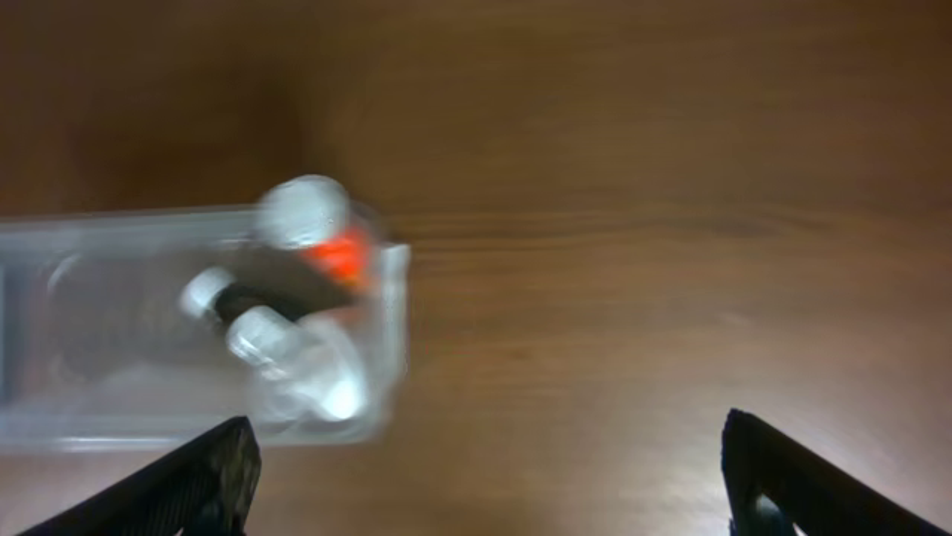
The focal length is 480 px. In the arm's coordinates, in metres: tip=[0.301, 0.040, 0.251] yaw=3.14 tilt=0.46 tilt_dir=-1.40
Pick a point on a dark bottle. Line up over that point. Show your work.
Dark bottle: pixel (238, 304)
Going straight down, the gripper lands at: (503, 321)
Gap right in the image ≈ -0.189 m
Gap up in the image ≈ 0.013 m
Image right, in the arm's axes = (cos(yaw), sin(yaw)) = (cos(3.14), sin(3.14)) = (-1.000, 0.002)
Image up, in the arm's axes = (-sin(yaw), cos(yaw)) = (-0.002, -1.000)
Move = gap right * image right + gap up * image up = -0.189 * (-1.000, 0.002) + 0.013 * (-0.002, -1.000) = (0.189, -0.013) m
Target = tip + move = (0.301, 0.040) + (0.189, -0.013) = (0.490, 0.027) m
Distance to move = sqrt(0.189^2 + (-0.013)^2) = 0.189 m
Lined up before moving (within 0.02 m)? 0.189 >= 0.02, so no
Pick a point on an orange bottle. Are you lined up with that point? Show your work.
Orange bottle: pixel (341, 256)
Going straight down, the gripper lands at: (503, 321)
Gap right in the image ≈ -0.084 m
Gap up in the image ≈ 0.043 m
Image right, in the arm's axes = (cos(yaw), sin(yaw)) = (cos(3.14), sin(3.14)) = (-1.000, 0.002)
Image up, in the arm's axes = (-sin(yaw), cos(yaw)) = (-0.002, -1.000)
Move = gap right * image right + gap up * image up = -0.084 * (-1.000, 0.002) + 0.043 * (-0.002, -1.000) = (0.084, -0.043) m
Target = tip + move = (0.301, 0.040) + (0.084, -0.043) = (0.385, -0.003) m
Distance to move = sqrt(0.084^2 + (-0.043)^2) = 0.094 m
Lined up (within 0.02 m)? 0.094 >= 0.02, so no
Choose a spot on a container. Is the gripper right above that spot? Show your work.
Container: pixel (89, 425)
Going straight down, the gripper lands at: (503, 321)
Gap right in the image ≈ -0.333 m
Gap up in the image ≈ -0.088 m
Image right, in the arm's axes = (cos(yaw), sin(yaw)) = (cos(3.14), sin(3.14)) = (-1.000, 0.002)
Image up, in the arm's axes = (-sin(yaw), cos(yaw)) = (-0.002, -1.000)
Move = gap right * image right + gap up * image up = -0.333 * (-1.000, 0.002) + (-0.088) * (-0.002, -1.000) = (0.333, 0.087) m
Target = tip + move = (0.301, 0.040) + (0.333, 0.087) = (0.634, 0.127) m
Distance to move = sqrt(0.333^2 + 0.087^2) = 0.344 m
Lined up (within 0.02 m)? 0.344 >= 0.02, so no
